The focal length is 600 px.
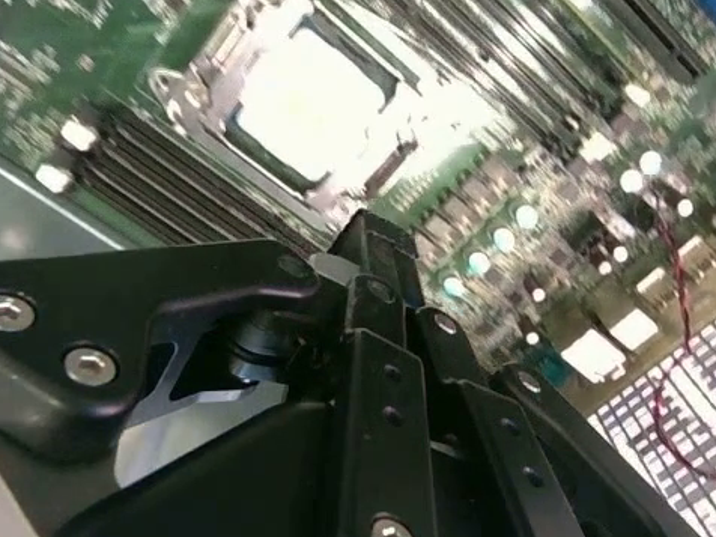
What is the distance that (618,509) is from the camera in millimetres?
98

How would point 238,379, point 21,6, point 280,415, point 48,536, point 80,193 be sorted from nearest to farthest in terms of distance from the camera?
point 48,536, point 280,415, point 238,379, point 21,6, point 80,193

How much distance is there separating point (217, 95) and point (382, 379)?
0.514ft

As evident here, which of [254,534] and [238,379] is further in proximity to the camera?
[238,379]

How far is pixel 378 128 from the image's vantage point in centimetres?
22.2

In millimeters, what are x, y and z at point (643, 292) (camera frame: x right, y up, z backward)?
(117, -10, -248)

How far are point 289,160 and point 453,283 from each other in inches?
3.38

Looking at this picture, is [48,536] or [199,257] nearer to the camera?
[48,536]

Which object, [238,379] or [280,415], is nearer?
[280,415]

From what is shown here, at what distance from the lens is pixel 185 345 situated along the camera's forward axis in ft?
0.317

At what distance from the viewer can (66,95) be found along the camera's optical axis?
0.718 feet

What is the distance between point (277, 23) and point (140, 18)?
0.049m

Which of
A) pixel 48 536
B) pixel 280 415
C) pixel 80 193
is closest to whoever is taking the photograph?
pixel 48 536

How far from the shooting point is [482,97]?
0.223 meters

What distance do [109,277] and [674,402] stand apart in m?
0.241

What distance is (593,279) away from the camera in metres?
0.262

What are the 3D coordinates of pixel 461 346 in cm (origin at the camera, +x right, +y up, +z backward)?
(2.1, -1.6, -12.3)

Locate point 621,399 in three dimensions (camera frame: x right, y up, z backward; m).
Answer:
(0.106, -0.053, -0.242)

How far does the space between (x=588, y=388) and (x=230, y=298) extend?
0.205 meters

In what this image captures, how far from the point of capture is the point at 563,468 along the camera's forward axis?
10.5 cm

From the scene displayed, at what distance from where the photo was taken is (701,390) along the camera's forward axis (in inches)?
9.71

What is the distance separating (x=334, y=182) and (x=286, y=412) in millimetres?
155

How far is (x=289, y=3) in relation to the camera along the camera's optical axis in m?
0.201
